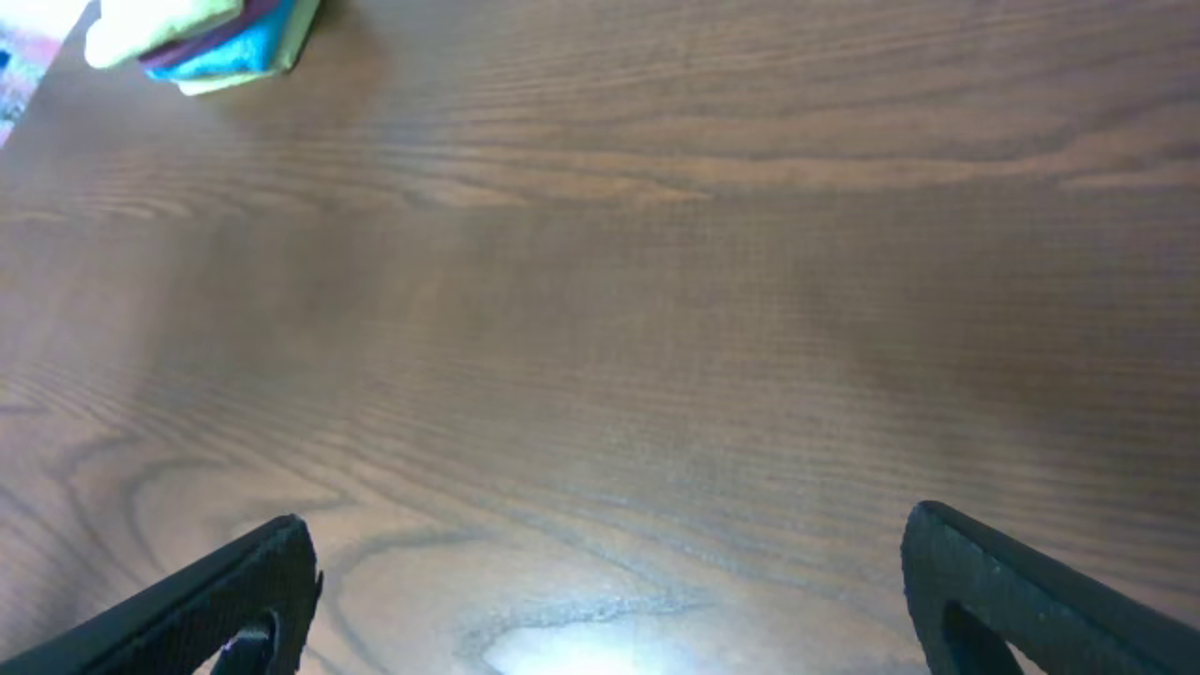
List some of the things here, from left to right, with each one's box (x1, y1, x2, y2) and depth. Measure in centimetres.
1. folded colorful towel: [139, 0, 279, 68], 51.6 cm
2. folded colorful towel: [146, 0, 294, 81], 49.5 cm
3. folded colorful towel: [176, 0, 319, 96], 57.1 cm

